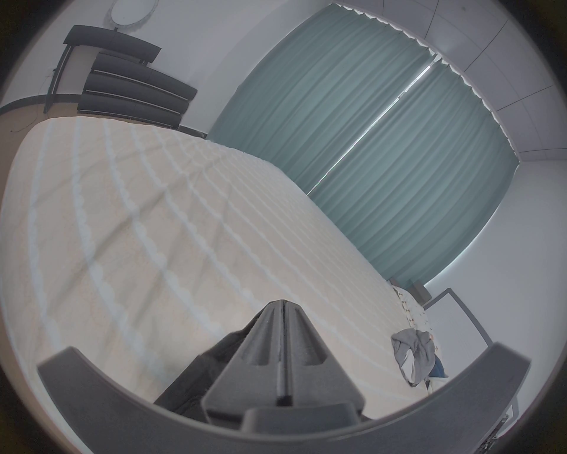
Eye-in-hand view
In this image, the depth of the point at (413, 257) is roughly 1.33 meters.
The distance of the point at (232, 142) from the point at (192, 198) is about 1.82 meters.
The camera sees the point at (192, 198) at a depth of 0.28 meters.
